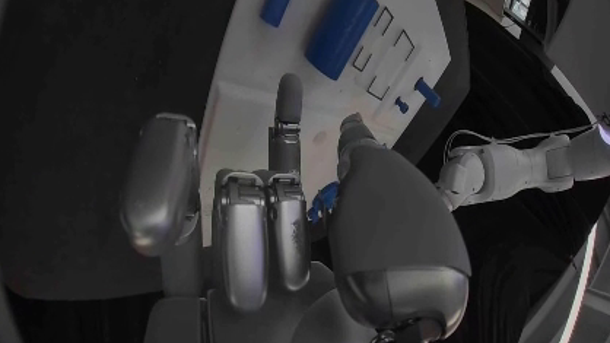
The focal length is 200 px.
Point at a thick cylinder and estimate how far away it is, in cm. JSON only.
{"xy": [346, 24], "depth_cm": 12.5}
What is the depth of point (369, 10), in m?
0.122
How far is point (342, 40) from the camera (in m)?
0.131
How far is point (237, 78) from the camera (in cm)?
13.8
